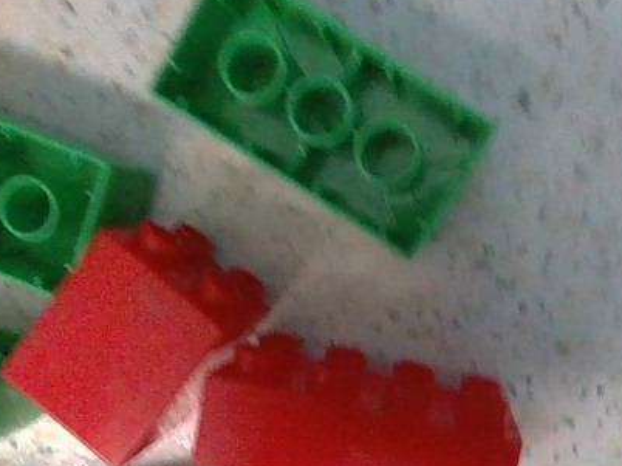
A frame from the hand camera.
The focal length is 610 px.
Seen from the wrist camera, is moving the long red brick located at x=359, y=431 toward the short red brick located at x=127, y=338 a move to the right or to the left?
left
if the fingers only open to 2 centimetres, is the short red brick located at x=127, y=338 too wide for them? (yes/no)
Yes
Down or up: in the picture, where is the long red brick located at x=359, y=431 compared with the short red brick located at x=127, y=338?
down
